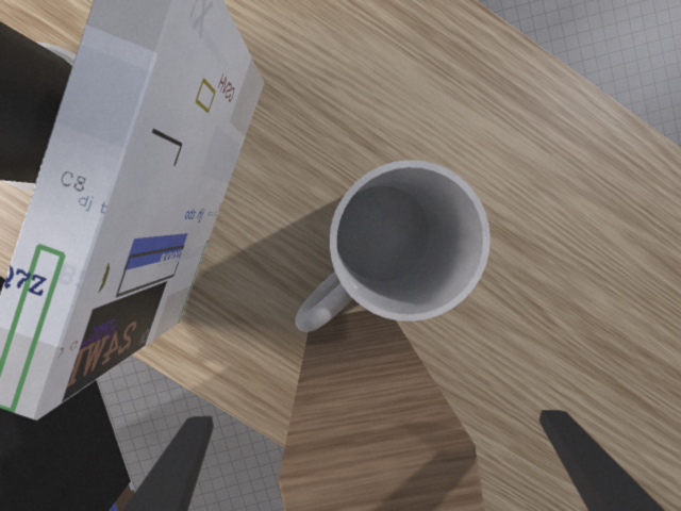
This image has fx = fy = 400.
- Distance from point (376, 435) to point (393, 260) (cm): 16.2cm
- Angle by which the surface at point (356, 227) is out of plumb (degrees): 90°
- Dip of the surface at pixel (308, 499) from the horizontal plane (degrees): 0°
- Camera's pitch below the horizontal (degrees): 85°
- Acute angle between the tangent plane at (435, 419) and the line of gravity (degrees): 0°
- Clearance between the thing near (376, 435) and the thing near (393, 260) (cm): 0.9cm
